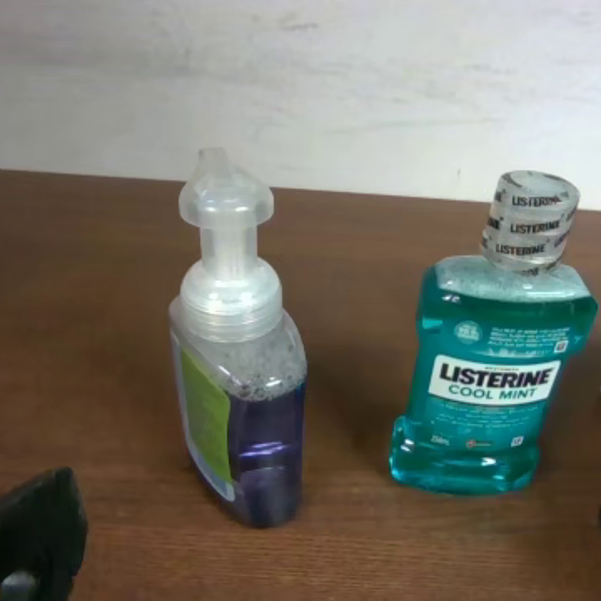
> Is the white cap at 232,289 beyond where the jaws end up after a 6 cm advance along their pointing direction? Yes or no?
yes
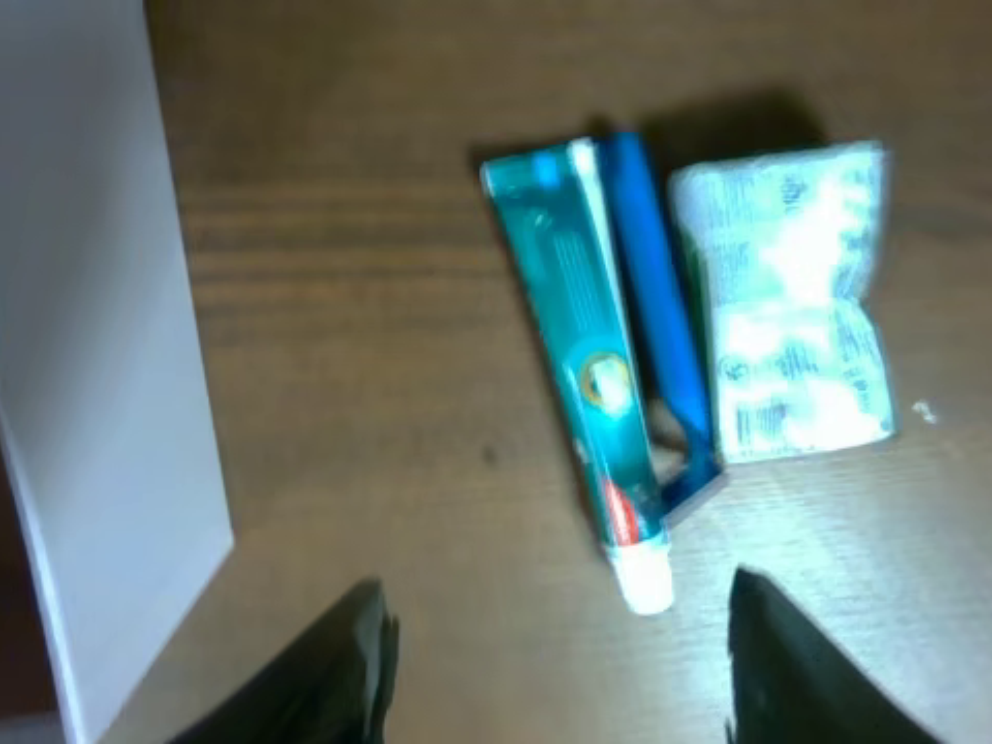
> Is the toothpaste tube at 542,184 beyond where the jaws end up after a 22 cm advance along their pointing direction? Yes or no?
no
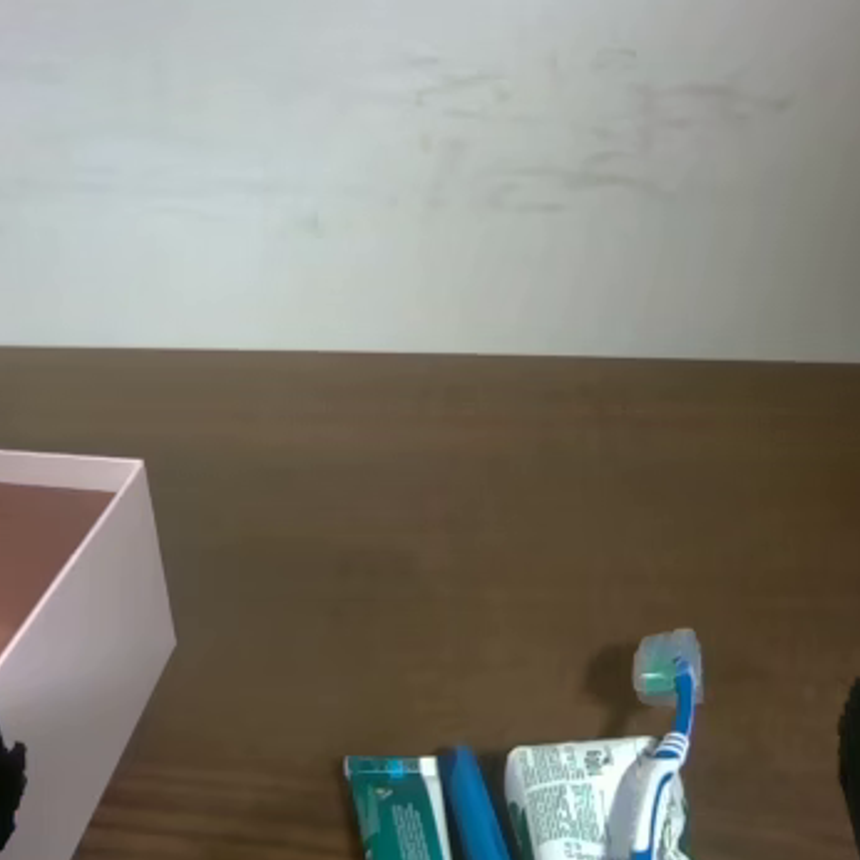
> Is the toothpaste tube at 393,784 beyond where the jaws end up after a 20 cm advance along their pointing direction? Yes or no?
no
